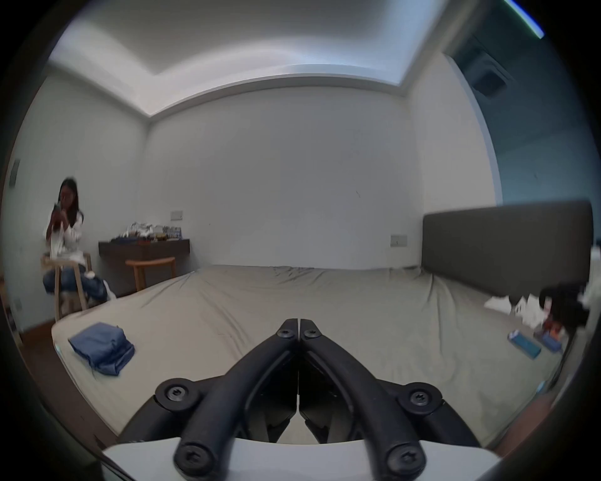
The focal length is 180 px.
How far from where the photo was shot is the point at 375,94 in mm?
1377

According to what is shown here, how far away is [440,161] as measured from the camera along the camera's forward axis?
3.593ft

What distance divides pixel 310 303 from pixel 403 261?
1.138m

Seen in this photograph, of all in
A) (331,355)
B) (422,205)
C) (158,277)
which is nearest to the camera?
(331,355)

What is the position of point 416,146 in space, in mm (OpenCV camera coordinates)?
(1166, -966, 1392)

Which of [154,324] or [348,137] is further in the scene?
[348,137]

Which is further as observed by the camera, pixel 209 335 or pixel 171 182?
pixel 171 182

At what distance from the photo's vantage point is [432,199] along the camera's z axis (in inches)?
50.49

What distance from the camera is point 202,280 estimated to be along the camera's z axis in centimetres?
104.5

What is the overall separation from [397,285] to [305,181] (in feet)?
3.578

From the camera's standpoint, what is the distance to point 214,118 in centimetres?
146.6

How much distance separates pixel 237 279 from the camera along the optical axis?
1142 millimetres

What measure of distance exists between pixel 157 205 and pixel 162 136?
0.901 meters

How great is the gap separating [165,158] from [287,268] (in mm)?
1860

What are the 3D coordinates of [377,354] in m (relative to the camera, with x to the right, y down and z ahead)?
(0.215, 0.318, 0.404)

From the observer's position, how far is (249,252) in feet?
5.060

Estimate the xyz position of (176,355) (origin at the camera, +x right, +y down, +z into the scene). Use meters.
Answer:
(-0.344, 0.313, 0.345)

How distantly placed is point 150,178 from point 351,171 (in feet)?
7.392

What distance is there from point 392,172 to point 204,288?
1.748 meters

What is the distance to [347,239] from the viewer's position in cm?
149.1

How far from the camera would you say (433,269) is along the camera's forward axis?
3.973 ft

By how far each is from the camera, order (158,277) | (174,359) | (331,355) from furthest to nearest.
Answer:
(158,277), (174,359), (331,355)

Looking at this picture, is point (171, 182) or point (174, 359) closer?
point (174, 359)
